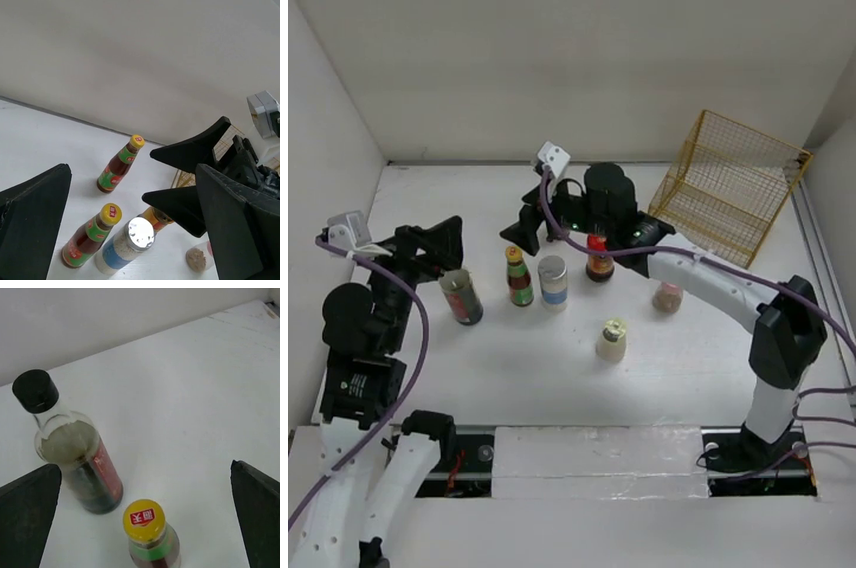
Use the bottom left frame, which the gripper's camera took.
Moving forward 51mm along where it's aimed, does the hand stay short of the dark-sauce bottle at column 74, row 462? (yes/no)
Answer:
Yes.
The gripper tips — how far from the yellow-capped bottle at column 153, row 538? Tell me briefly.
Answer:
About 100mm.
Which direction, left or right, aligns the end effector with the dark-sauce bottle at column 74, row 462? Tell me briefly.
Answer:
Going by the photo, left.
